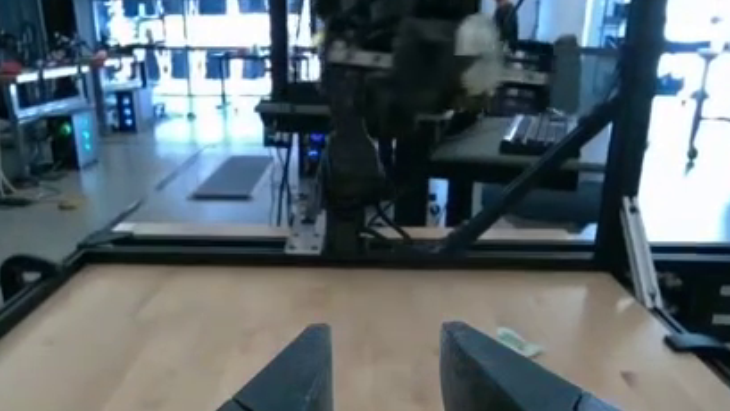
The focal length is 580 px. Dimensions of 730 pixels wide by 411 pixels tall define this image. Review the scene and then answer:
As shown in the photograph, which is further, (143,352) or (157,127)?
(157,127)

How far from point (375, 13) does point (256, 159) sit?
4.627m

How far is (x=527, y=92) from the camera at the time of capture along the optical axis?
0.474 meters

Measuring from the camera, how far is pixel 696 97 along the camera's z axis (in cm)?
467.3

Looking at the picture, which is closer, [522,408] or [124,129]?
[522,408]

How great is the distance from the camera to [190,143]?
17.840 ft

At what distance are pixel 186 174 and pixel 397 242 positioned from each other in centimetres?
407.9

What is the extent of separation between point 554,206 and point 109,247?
87.5 centimetres

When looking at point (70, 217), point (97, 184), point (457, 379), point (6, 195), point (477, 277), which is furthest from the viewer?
point (97, 184)

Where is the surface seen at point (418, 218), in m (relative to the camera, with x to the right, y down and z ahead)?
(0.104, 0.027, 1.146)

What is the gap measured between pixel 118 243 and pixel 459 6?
598 millimetres

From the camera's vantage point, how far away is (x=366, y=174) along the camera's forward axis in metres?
0.764

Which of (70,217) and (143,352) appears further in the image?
(70,217)

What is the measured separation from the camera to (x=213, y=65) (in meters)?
5.134

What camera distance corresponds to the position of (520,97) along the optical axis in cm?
47.4

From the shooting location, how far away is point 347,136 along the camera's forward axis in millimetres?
753

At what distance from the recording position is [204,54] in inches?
199.88

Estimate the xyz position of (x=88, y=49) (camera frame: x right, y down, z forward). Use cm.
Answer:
(-236.6, -133.5, 486.4)

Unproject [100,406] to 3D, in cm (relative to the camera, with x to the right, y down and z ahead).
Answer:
(-23.0, 17.4, 47.8)

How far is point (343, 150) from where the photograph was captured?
2.475 feet

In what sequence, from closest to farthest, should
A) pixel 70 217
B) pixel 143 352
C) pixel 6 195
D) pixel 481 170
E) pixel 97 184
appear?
pixel 143 352, pixel 481 170, pixel 70 217, pixel 6 195, pixel 97 184

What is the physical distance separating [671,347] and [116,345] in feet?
1.887

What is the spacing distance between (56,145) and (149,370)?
4869mm
